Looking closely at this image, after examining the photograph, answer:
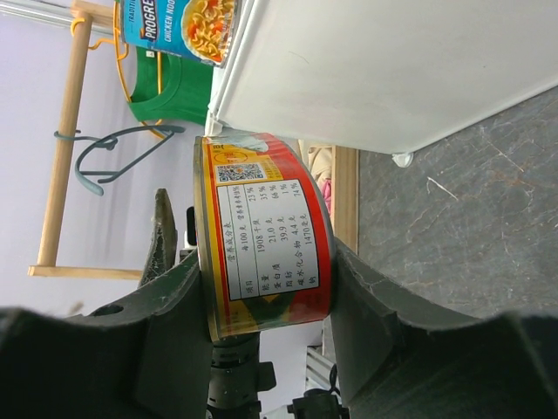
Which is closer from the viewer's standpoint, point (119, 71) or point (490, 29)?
point (490, 29)

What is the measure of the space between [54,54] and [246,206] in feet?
2.860

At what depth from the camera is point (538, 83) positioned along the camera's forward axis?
0.325m

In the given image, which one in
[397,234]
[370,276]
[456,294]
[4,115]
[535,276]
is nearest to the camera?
[370,276]

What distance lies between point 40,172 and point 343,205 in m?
0.639

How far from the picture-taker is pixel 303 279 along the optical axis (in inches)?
4.54

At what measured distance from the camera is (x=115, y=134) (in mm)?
676

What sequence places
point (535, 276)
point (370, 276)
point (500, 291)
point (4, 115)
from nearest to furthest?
point (370, 276)
point (535, 276)
point (500, 291)
point (4, 115)

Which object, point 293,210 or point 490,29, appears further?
point 490,29

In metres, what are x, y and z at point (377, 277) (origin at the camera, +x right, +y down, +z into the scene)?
(0.029, 0.019, 0.099)

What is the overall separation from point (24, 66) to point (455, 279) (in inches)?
36.35

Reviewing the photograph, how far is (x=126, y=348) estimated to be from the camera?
2.00 inches

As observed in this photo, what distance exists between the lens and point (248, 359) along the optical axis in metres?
0.297

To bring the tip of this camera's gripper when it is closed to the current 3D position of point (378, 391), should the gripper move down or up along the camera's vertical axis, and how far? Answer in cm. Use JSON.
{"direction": "down", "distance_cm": 2.2}

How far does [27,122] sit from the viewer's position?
0.721 meters

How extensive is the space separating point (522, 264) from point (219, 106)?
1.224 ft

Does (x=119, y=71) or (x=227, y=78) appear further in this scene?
(x=119, y=71)

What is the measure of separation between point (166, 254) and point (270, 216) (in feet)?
0.344

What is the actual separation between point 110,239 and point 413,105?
2.178 feet

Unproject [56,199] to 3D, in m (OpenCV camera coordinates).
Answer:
(-0.406, -0.020, 0.615)

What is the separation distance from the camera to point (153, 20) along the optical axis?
1.083ft

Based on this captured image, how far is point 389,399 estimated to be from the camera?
0.231 ft

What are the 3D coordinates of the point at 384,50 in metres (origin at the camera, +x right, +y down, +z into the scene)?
(0.089, -0.135, 0.284)

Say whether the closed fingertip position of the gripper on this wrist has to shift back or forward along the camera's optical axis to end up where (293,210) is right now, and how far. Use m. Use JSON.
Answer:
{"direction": "back", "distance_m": 0.030}

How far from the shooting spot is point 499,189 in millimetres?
379

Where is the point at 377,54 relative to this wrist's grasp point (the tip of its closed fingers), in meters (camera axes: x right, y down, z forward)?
(0.087, -0.151, 0.142)

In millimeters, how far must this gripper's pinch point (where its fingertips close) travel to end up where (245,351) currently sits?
175
